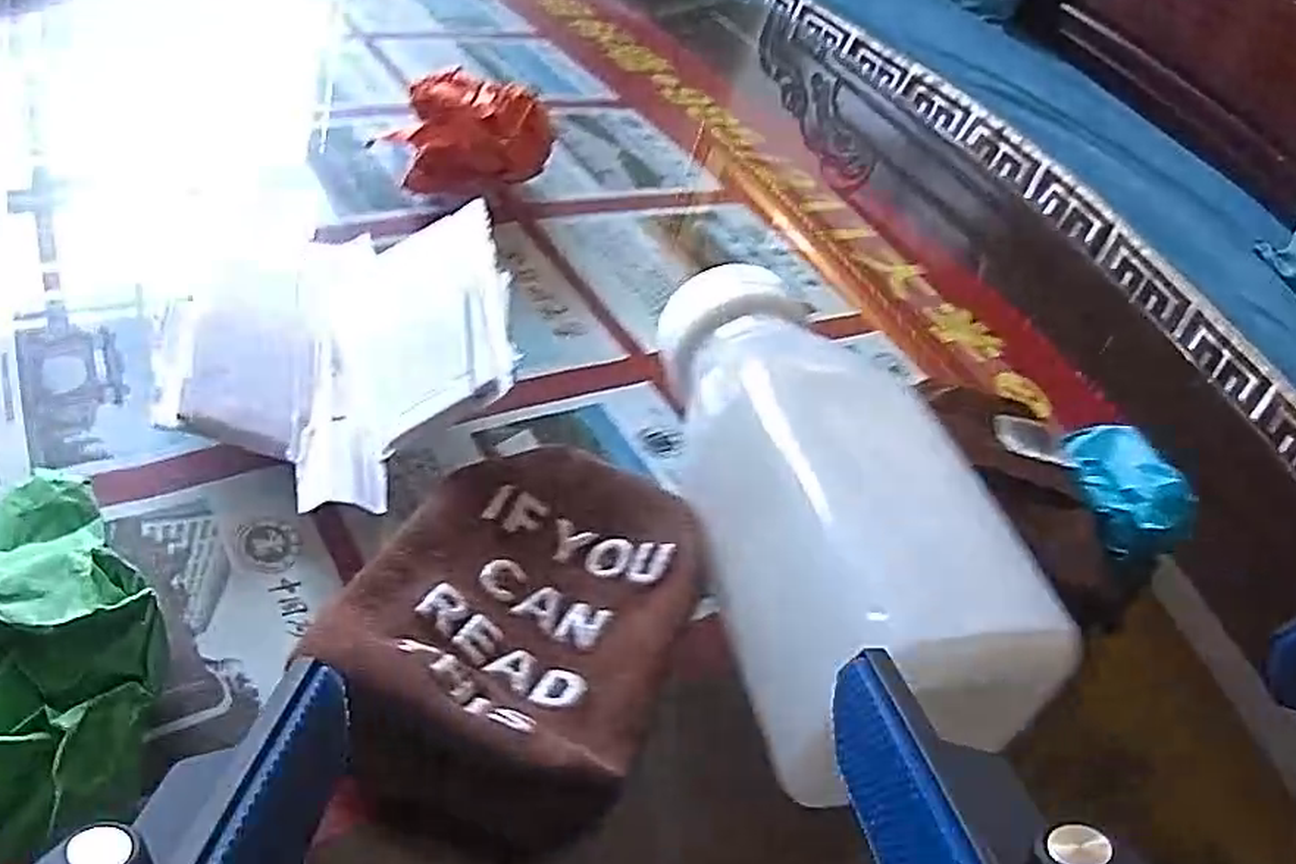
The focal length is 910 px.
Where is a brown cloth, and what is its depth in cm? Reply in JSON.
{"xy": [507, 620], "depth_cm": 17.2}
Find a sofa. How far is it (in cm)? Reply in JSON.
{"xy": [1073, 138], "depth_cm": 94.6}
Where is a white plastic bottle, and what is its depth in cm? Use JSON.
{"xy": [845, 532], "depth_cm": 15.4}
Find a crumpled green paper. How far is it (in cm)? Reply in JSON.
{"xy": [22, 653], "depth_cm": 12.1}
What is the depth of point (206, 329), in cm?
19.4
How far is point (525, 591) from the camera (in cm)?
18.0
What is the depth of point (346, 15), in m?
0.405
